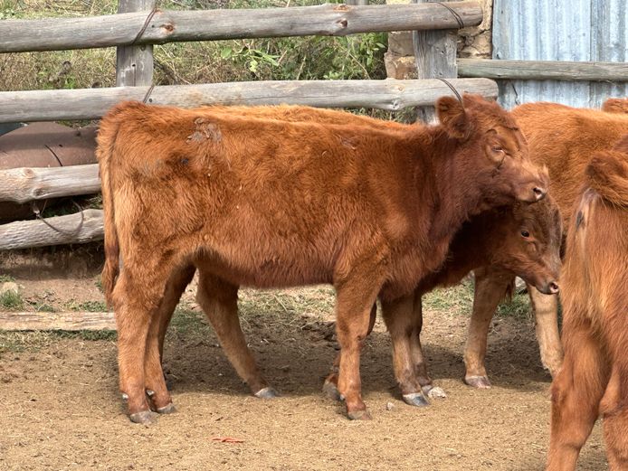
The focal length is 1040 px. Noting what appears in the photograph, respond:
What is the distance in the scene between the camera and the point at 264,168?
6695 millimetres

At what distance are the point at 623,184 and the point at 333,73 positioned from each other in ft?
20.1

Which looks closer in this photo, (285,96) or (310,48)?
(285,96)

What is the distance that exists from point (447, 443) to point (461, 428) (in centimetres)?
37

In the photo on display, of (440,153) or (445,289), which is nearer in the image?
(440,153)

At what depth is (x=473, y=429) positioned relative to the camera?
6.51m

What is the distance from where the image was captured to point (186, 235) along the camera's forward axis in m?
6.57

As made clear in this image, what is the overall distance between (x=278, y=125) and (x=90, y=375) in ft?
7.64

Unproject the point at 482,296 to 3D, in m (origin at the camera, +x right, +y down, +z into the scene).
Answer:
(1.27, 0.46, 7.83)

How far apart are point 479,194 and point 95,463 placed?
9.83 feet

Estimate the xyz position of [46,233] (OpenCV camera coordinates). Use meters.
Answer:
(-2.24, -0.02, 8.72)

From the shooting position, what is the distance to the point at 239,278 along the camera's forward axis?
693 centimetres

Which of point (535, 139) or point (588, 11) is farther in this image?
point (588, 11)

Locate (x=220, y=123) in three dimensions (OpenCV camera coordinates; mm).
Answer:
(-607, -728, 6762)

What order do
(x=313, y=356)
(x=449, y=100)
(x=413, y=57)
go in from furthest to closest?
(x=413, y=57), (x=313, y=356), (x=449, y=100)

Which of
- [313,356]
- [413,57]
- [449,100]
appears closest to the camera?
[449,100]

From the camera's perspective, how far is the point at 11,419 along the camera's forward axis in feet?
21.2

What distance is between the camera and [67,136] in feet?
30.2

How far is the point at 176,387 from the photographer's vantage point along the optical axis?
7.55m

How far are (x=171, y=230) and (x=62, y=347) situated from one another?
2.08 metres

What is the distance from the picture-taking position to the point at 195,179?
656cm

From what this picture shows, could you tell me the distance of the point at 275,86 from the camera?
29.1ft

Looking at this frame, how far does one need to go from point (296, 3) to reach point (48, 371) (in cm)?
613
